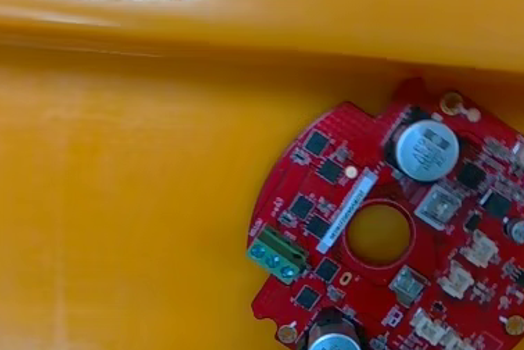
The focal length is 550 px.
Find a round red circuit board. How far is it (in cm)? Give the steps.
Position in the image: (455, 218)
Edges: (300, 136), (512, 349)
Size in pixels = √((512 - 300)² + (349 - 136)²) = 301 px
Real size ≈ 9.1 cm
Distance = focal length × real size / size in pixels = 550 × 9.1 / 301 = 16.6 cm
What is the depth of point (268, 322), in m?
0.178
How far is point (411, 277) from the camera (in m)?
0.161
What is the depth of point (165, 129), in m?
0.158
